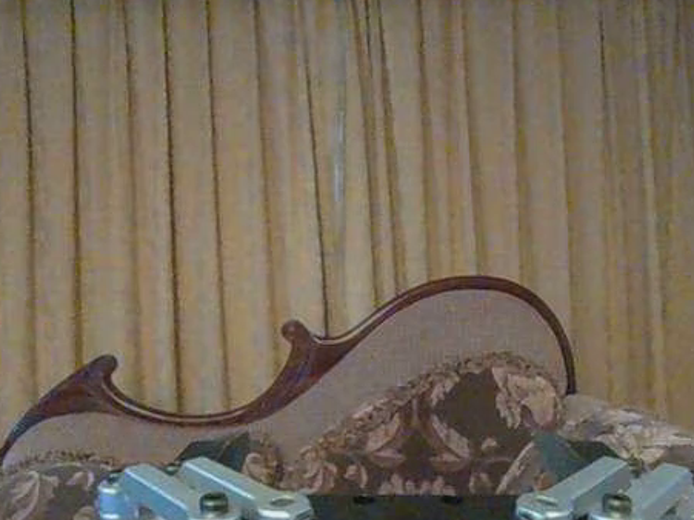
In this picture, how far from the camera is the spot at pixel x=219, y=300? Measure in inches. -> Approximately 88.3 inches.
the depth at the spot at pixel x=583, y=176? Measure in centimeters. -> Estimated at 228.4 centimeters.
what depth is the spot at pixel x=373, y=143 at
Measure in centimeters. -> Approximately 228.4 centimeters.
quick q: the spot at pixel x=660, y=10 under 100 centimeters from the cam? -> nope
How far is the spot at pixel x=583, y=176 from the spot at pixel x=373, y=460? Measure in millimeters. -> 1454 millimeters or so.
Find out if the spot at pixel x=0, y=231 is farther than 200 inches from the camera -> nope
